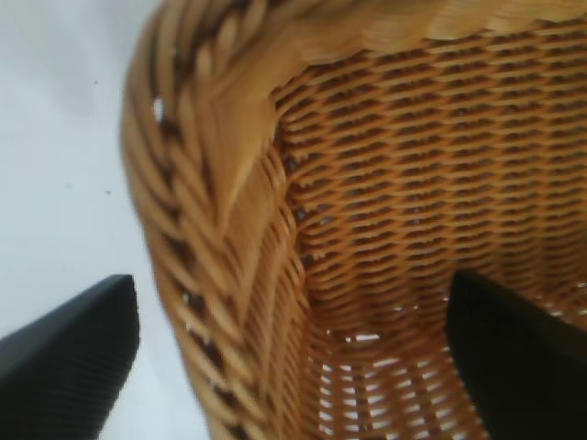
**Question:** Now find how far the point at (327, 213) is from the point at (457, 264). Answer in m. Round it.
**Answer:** 0.06 m

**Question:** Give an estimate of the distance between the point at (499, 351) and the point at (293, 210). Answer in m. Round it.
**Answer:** 0.09 m

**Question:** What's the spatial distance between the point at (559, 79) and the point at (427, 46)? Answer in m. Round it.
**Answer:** 0.06 m

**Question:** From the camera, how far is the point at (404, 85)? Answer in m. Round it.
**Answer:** 0.17 m

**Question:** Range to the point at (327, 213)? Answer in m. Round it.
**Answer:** 0.18 m

